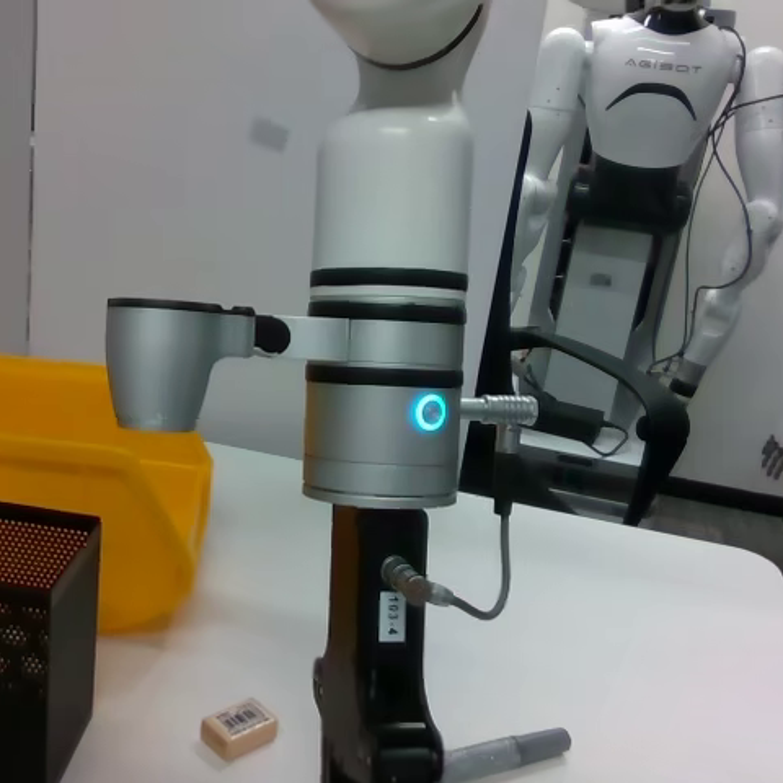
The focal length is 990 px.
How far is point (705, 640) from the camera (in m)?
0.63
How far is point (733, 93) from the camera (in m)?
2.10
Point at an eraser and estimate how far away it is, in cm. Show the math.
Location: (238, 725)
Edges: (208, 745), (272, 713)
Size in the image = √((272 − 208)² + (745 − 713)²) = 72 px
Real size ≈ 3.5 cm
Distance from the camera = focal length × real size / size in the image = 990 × 3.5 / 72 = 48.1 cm
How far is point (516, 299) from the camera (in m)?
2.37
